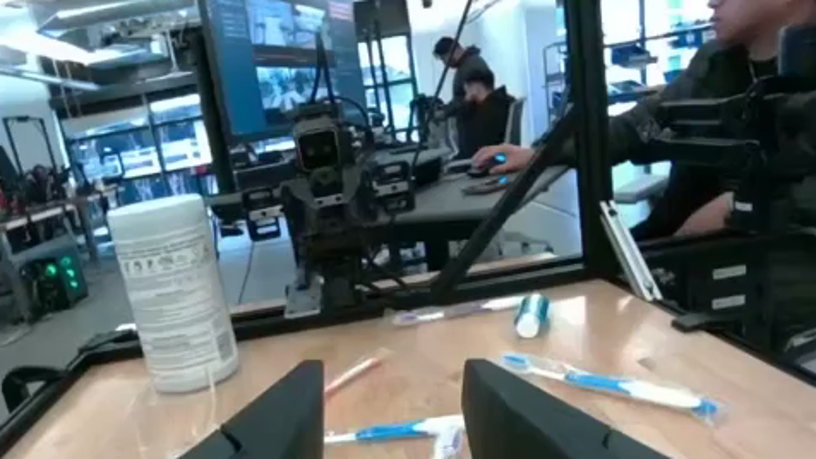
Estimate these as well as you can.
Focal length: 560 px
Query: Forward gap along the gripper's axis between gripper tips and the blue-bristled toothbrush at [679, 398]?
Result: 28.5 cm
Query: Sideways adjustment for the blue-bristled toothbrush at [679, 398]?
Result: Right: 26.0 cm
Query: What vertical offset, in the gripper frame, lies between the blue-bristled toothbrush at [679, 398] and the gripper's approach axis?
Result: Down: 18.2 cm
